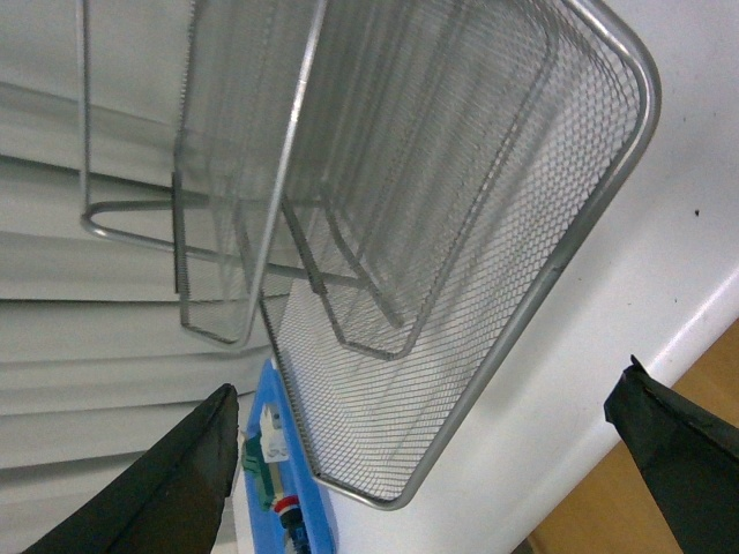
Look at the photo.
How far is the spot at pixel x=80, y=461 from me, looking through this camera? Reply in plain English. It's 30.3 in away.
Now find how far the spot at pixel x=301, y=519 is from the spot at pixel x=447, y=65. Reply in plain English. Around 22.1 in.
Tell me the distance between the camera and the spot at pixel x=500, y=416. Reply in plain English. Somewhere near 12.2 in.
